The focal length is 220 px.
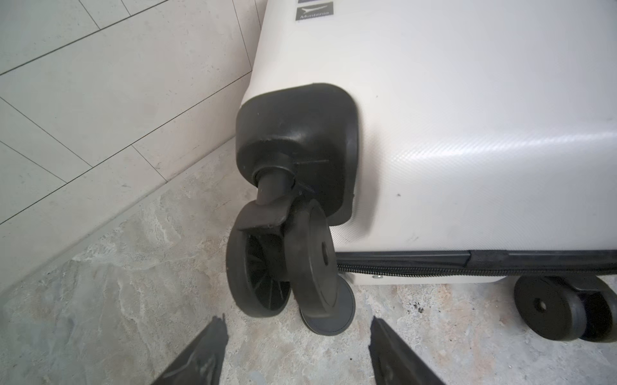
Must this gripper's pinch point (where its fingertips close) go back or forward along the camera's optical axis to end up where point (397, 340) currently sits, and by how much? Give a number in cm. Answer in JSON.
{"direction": "back", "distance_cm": 1.8}

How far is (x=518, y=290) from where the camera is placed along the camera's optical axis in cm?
23.2

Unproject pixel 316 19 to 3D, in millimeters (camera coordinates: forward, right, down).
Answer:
(155, 13, -125)

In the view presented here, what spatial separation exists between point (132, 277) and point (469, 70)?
40.8 cm

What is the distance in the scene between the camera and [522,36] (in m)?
0.116

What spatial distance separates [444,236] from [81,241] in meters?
0.512

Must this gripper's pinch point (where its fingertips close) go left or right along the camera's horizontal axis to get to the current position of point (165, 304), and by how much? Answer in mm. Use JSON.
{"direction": "left", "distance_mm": 172}

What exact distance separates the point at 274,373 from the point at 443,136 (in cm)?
25.8

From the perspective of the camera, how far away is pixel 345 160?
0.104 metres

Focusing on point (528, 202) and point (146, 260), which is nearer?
point (528, 202)

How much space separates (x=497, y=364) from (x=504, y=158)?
23.8 cm

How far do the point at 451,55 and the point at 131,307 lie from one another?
401 mm

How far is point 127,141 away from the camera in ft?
1.089

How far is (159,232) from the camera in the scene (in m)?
0.335

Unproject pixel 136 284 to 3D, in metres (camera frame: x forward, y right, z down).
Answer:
(0.299, -0.225, 0.104)

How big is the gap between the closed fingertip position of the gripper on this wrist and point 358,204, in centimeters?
7.1

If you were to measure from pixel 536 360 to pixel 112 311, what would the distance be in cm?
48.9

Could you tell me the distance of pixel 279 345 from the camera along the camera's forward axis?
24.5 cm

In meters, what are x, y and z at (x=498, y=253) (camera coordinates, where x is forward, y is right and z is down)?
(0.145, 0.135, 0.031)

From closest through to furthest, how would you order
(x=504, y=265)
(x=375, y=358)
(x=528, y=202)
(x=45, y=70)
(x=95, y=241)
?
1. (x=375, y=358)
2. (x=528, y=202)
3. (x=504, y=265)
4. (x=45, y=70)
5. (x=95, y=241)

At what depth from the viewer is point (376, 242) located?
5.88 inches

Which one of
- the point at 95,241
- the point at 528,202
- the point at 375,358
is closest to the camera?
the point at 375,358

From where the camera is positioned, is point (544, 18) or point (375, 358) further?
point (544, 18)

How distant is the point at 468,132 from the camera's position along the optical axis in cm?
9.5

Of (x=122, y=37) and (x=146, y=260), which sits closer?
(x=122, y=37)

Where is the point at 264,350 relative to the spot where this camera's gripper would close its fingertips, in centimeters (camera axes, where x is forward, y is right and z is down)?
(15.0, -3.8, 10.4)

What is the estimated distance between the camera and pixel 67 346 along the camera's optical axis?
27.0 cm
